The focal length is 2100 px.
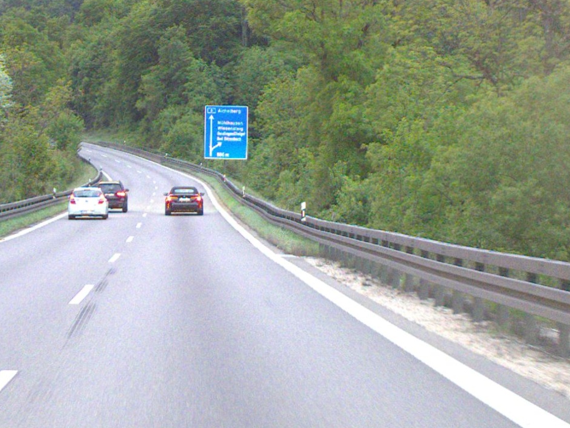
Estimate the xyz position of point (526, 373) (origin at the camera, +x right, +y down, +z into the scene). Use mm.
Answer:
(2164, 1414, 18881)

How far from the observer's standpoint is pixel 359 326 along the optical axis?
81.7 feet

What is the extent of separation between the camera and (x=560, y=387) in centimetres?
1756

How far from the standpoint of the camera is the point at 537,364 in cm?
1979

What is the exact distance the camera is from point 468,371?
743 inches

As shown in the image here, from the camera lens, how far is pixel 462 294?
3124cm

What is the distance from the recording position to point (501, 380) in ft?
59.1

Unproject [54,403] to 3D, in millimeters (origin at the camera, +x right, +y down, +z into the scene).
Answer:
(-1738, 1412, 15713)

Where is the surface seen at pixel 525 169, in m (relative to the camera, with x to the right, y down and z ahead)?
(7.44, -1.38, 65.50)

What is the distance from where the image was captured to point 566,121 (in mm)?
62317

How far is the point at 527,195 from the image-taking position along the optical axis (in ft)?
205

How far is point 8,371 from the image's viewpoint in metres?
18.1
